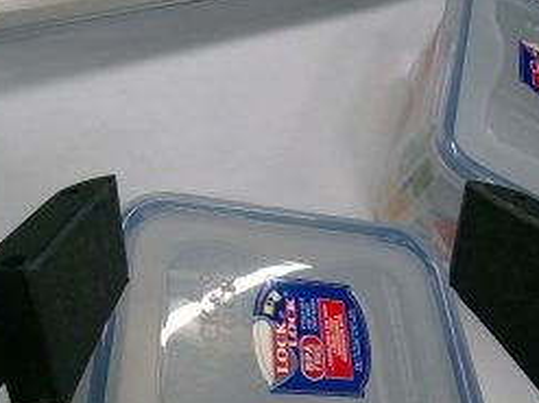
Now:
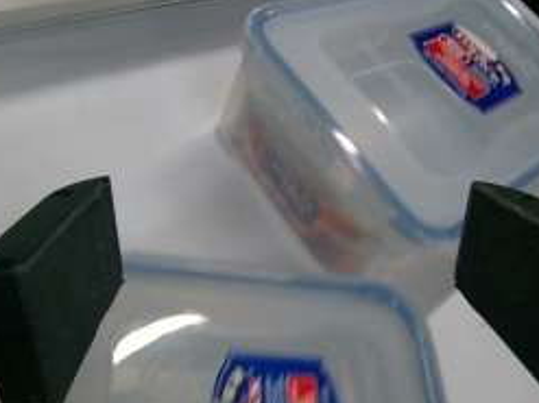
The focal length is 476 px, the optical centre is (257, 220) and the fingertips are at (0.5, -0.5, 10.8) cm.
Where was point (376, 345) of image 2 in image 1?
[397, 278]
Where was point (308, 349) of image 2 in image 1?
[336, 279]
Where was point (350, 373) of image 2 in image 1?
[373, 300]
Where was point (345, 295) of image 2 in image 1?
[368, 236]
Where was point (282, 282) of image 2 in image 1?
[310, 222]
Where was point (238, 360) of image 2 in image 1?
[275, 284]
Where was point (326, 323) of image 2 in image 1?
[351, 258]
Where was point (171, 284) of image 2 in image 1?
[211, 219]
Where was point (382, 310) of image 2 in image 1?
[402, 251]
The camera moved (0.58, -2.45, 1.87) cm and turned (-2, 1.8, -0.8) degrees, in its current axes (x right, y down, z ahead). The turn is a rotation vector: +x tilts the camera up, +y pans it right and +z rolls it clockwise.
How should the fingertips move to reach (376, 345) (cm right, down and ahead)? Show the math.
Match in image 1: (397, 278)
Lens distortion: small
Corrected for the turn = (397, 278) rotated by (2, -1.8, 0.8) degrees = (380, 263)
Disparity in y = 263 - 345 = -82 px
Pixels from centre = 263 - 220 = 43 px
Depth = (focal length * move down - pixels from centre * move ahead) / disparity = (476 * (-2.45) - 43 * 1.87) / (-82) = (-1166.2 - 80.41) / (-82) = -1246.61 / (-82) = 15.2 cm
Right of the camera = (x - centre x) * depth / focal length = (376 - 257) * 15.2 / 476 = 3.8 cm
Down from the camera = (y - centre y) * depth / focal length = (345 - 220) * 15.2 / 476 = 4.0 cm
From the fingertips = (right, down, depth) - fingertips = (3.8, 4.0, 15.2) - (0.5, -0.5, 10.8) = (3.3, 4.5, 4.4) cm
Would the fingertips close on that exact spot? no
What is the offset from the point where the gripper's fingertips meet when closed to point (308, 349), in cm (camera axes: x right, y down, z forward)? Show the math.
Match in image 1: (336, 279)
Lens distortion: small
Corrected for the turn = (336, 279) rotated by (2, -1.8, 0.8) degrees = (320, 263)
Disparity in y = 263 - 349 = -86 px
Pixels from centre = 263 - 220 = 43 px
Depth = (focal length * move down - pixels from centre * move ahead) / disparity = (476 * (-2.45) - 43 * 1.87) / (-86) = (-1166.2 - 80.41) / (-86) = -1246.61 / (-86) = 14.5 cm
Right of the camera = (x - centre x) * depth / focal length = (308 - 257) * 14.5 / 476 = 1.6 cm
Down from the camera = (y - centre y) * depth / focal length = (349 - 220) * 14.5 / 476 = 3.9 cm
From the fingertips = (right, down, depth) - fingertips = (1.6, 3.9, 14.5) - (0.5, -0.5, 10.8) = (1.1, 4.4, 3.7) cm
Would the fingertips close on that exact spot? no
